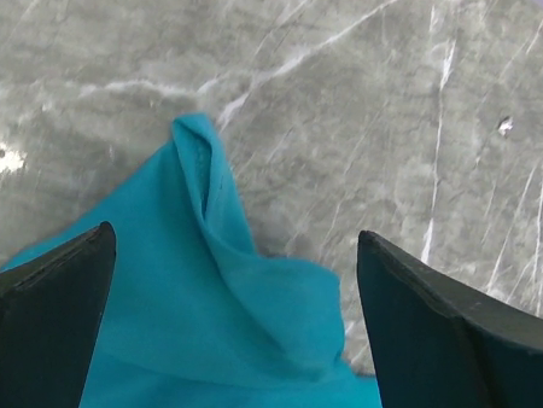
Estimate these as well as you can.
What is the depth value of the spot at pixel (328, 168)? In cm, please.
25.1 centimetres
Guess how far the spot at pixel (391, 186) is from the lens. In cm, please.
27.0 centimetres
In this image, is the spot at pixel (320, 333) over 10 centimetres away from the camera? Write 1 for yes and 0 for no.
1
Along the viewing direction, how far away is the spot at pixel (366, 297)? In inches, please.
5.4 inches
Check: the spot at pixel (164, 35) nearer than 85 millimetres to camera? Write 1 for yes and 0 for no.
0
